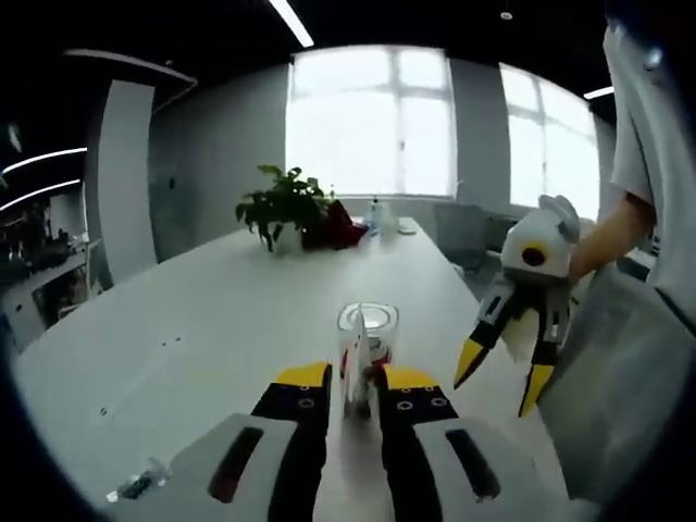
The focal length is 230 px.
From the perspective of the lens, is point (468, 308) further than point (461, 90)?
No

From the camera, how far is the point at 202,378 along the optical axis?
258 millimetres

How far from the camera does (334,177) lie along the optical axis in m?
2.285

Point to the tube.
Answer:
(357, 364)

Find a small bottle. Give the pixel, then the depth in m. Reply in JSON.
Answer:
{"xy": [375, 218], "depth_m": 1.325}

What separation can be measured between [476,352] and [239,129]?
9.416ft

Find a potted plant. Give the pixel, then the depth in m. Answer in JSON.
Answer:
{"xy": [285, 207], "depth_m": 0.792}

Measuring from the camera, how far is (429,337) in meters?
0.374

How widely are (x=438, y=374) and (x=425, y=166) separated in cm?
226.7

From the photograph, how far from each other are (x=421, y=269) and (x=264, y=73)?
2.802m

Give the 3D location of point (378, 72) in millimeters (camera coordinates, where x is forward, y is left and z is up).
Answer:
(1842, -280, 2012)

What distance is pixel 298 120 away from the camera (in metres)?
2.093

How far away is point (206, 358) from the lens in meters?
0.302

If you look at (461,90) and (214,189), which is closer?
(461,90)

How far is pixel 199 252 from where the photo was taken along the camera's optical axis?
36.38 inches

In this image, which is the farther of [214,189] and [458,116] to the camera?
[214,189]

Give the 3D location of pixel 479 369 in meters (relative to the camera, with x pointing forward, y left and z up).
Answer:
(0.284, -0.192, -0.165)

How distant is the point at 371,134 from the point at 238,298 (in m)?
2.153

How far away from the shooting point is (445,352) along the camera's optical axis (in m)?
0.331

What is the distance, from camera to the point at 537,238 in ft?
0.502
